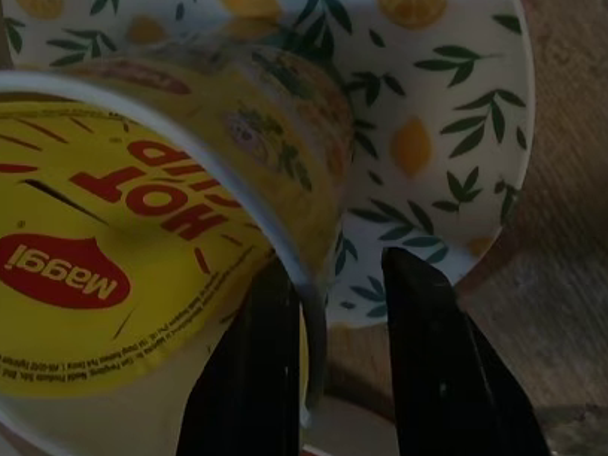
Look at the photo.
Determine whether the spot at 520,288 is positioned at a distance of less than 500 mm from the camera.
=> yes
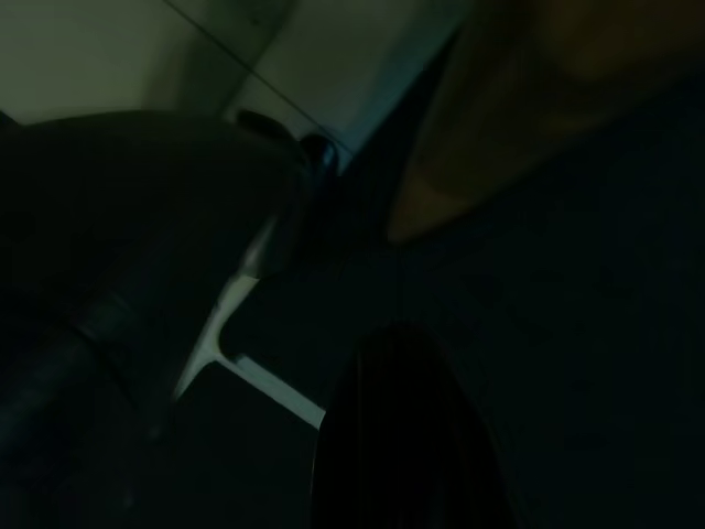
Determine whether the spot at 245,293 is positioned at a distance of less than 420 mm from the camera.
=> no
